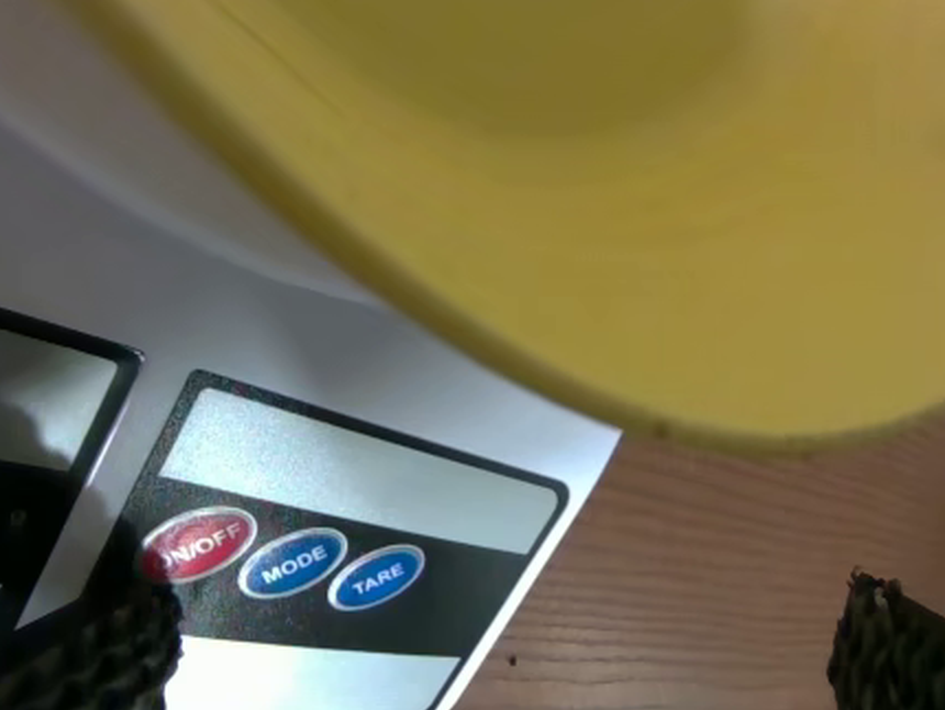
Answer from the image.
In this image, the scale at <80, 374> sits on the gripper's left.
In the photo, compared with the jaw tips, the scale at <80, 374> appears higher.
